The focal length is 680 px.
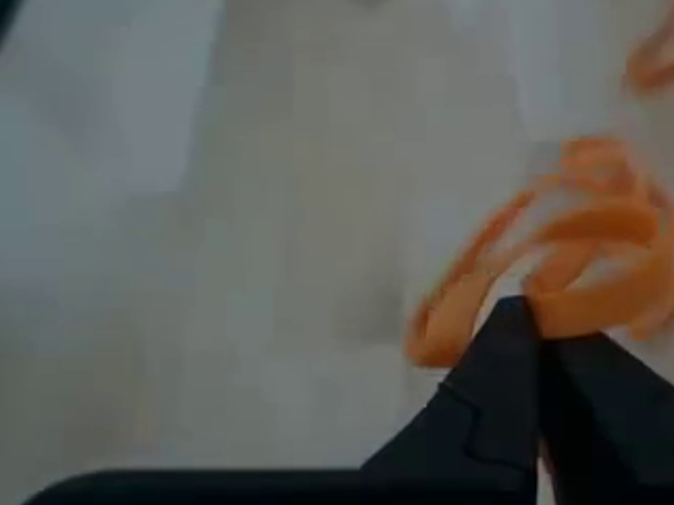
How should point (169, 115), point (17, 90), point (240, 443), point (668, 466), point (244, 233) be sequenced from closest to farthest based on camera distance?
point (668, 466), point (240, 443), point (244, 233), point (169, 115), point (17, 90)

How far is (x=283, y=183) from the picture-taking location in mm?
250

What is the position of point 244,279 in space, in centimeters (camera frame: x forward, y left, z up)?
(23.4, 2.9, -0.9)

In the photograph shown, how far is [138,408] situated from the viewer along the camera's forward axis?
223 mm

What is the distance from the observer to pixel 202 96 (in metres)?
0.289

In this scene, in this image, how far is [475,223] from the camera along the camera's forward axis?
0.213m

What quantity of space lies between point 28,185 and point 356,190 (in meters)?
0.141

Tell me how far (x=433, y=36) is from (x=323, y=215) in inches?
3.48

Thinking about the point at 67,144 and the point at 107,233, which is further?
the point at 67,144

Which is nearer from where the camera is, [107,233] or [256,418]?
[256,418]

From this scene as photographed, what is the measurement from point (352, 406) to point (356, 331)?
0.076 ft

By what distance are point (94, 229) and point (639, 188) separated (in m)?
0.196

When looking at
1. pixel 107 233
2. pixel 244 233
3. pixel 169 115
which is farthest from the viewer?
pixel 169 115

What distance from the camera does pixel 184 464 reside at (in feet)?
0.681

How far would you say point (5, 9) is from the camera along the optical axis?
0.377 metres

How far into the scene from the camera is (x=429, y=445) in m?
0.062

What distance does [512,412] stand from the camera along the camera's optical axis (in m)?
0.067

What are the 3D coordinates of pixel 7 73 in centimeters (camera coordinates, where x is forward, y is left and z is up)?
(34.4, 15.1, 8.4)

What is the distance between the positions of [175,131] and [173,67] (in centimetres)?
4.0

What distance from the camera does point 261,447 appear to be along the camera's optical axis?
201 millimetres

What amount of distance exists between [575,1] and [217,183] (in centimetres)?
15.4

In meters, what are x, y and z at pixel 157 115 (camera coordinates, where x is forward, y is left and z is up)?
(0.293, 0.072, 0.057)
